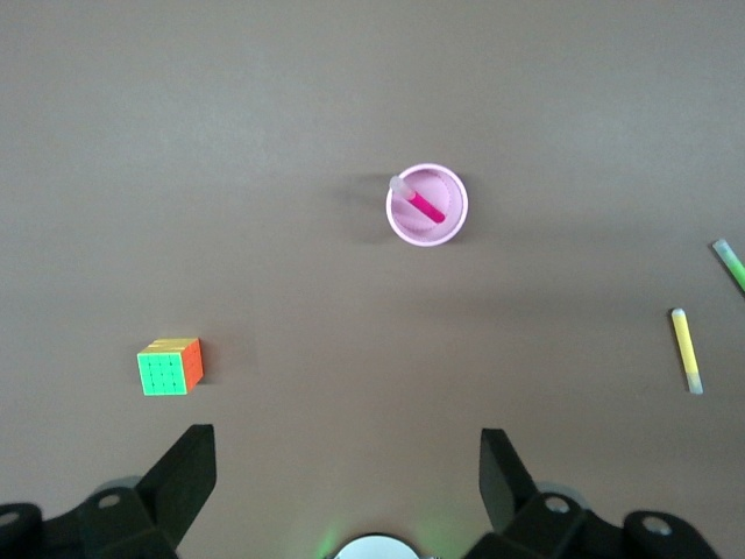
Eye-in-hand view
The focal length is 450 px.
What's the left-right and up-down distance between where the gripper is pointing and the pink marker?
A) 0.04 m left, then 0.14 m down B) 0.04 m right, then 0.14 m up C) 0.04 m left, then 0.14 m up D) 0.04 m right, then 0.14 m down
B
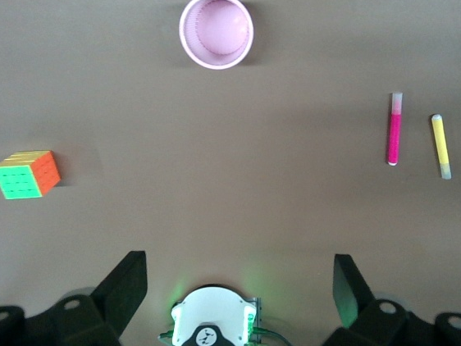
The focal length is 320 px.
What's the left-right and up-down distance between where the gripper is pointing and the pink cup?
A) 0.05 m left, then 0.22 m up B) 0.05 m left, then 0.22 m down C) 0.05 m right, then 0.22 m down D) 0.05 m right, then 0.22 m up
A
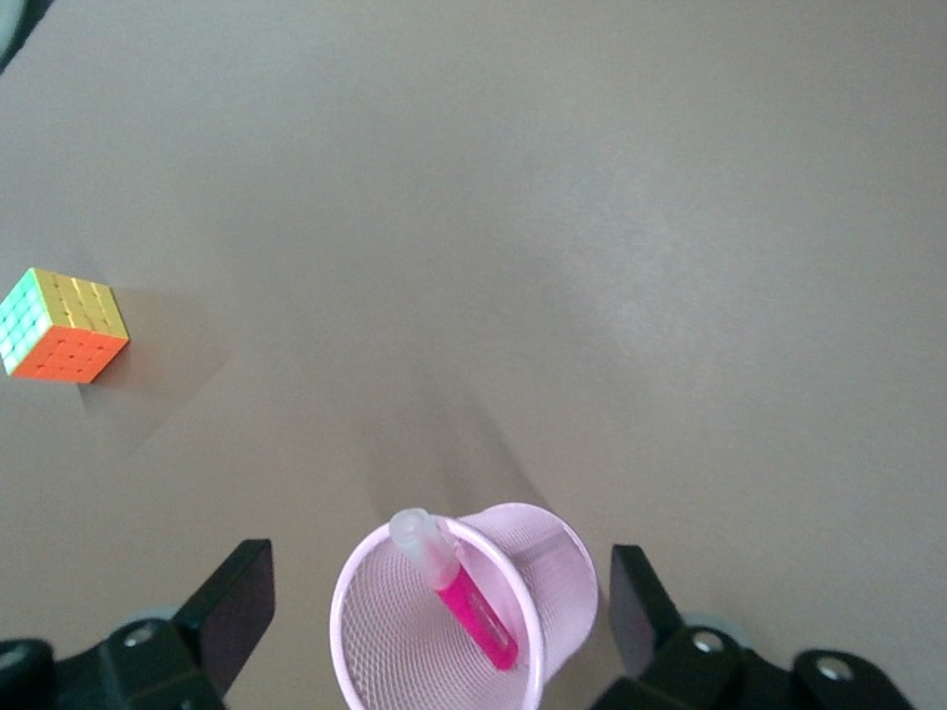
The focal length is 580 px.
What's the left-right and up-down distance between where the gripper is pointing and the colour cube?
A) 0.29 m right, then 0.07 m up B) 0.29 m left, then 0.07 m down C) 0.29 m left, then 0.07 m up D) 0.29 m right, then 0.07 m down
C
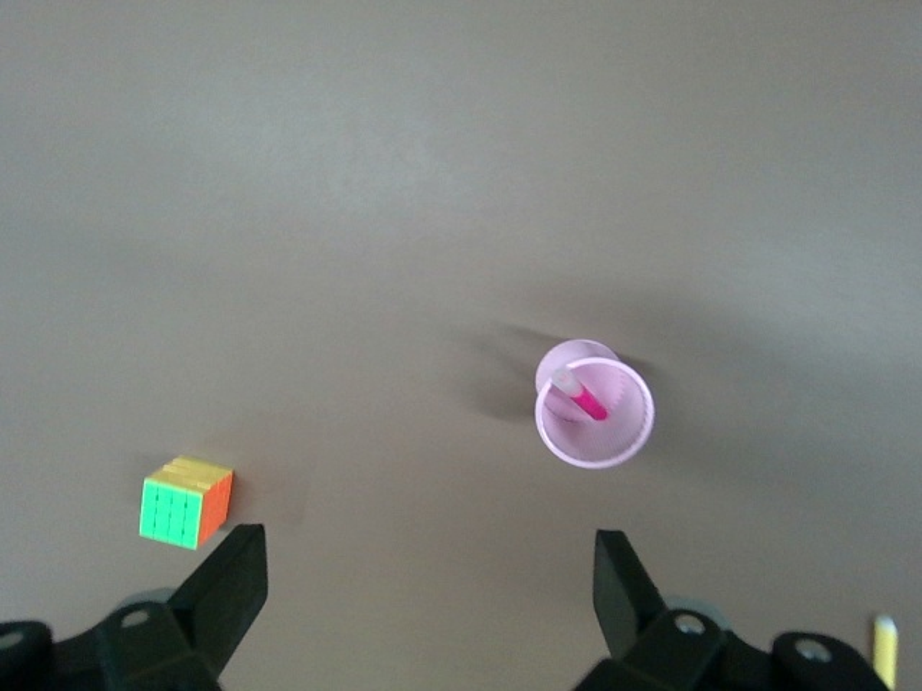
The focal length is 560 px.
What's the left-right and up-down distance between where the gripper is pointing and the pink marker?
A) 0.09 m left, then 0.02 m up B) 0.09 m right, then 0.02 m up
B
